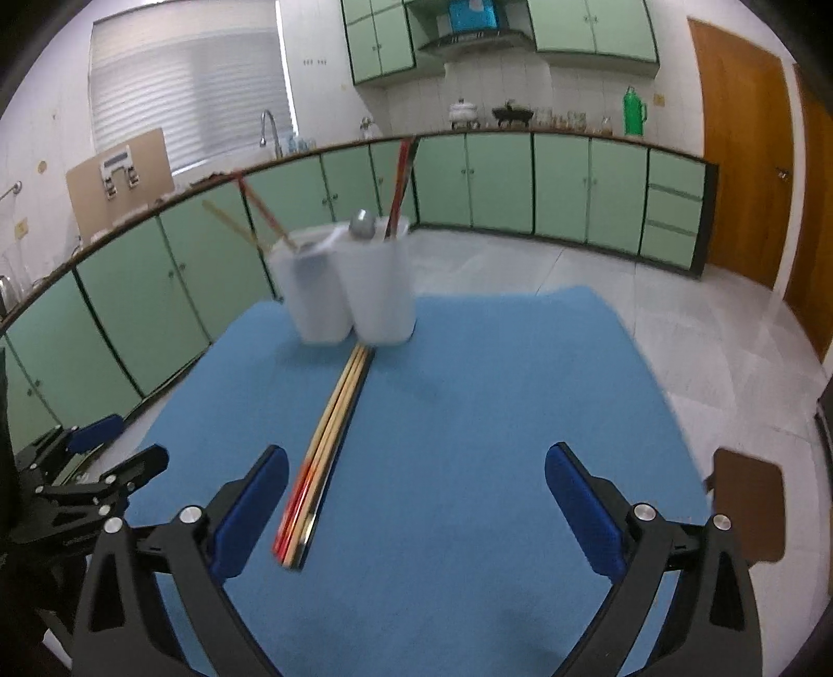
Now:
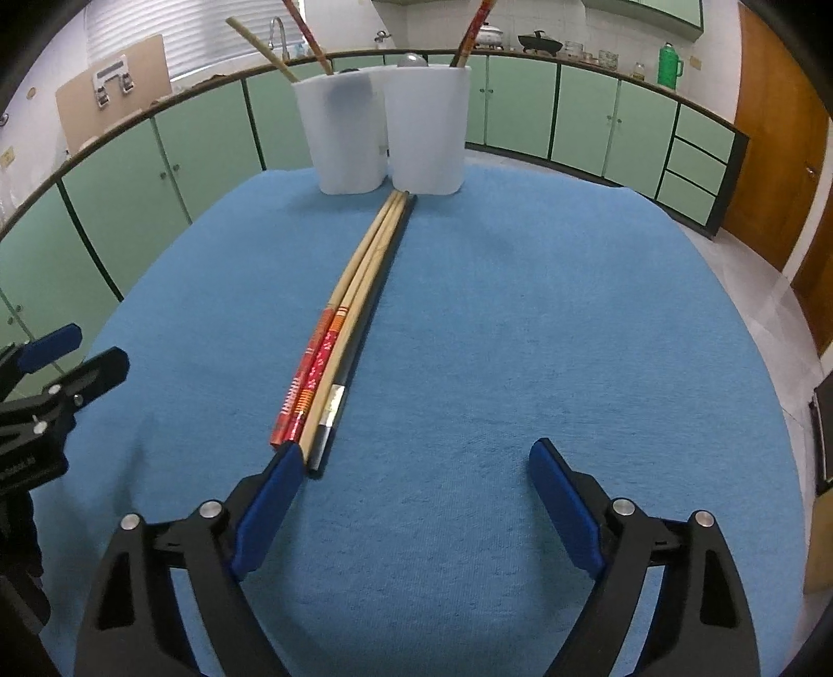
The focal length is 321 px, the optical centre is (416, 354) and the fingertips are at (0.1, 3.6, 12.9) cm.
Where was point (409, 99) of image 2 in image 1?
[356, 274]
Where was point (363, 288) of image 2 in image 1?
[327, 446]
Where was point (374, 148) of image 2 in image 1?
[337, 308]
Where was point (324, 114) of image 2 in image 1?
[295, 284]
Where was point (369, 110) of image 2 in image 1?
[329, 277]
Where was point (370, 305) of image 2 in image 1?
[333, 459]
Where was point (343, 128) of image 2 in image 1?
[310, 296]
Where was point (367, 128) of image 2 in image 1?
[329, 294]
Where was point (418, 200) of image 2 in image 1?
[376, 352]
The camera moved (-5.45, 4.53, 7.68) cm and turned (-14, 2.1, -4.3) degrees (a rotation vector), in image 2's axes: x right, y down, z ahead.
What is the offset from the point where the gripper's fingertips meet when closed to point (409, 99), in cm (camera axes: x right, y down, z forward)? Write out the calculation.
Same point in image 1: (356, 274)
Lens distortion: too large to triangulate
Depth ≈ 19.2 cm
Right of the camera ≈ -0.6 cm
Down from the camera ≈ -19.9 cm
Offset = (right, down, depth) - fingertips = (-0.6, -19.9, 19.2) - (0.1, 3.6, 12.9) = (-0.7, -23.5, 6.3) cm
Would closing now pinch that exact spot? no
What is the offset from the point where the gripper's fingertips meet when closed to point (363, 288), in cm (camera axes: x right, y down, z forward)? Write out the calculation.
Same point in image 1: (327, 446)
Lens distortion: too large to triangulate
Depth ≈ 17.7 cm
Right of the camera = (x - centre x) × depth / focal length = (363 - 416) × 17.7 / 321 = -2.9 cm
Down from the camera = (y - centre y) × depth / focal length = (288 - 354) × 17.7 / 321 = -3.6 cm
Offset = (right, down, depth) - fingertips = (-2.9, -3.6, 17.7) - (0.1, 3.6, 12.9) = (-3.0, -7.2, 4.8) cm
Would closing now pinch that exact spot? no
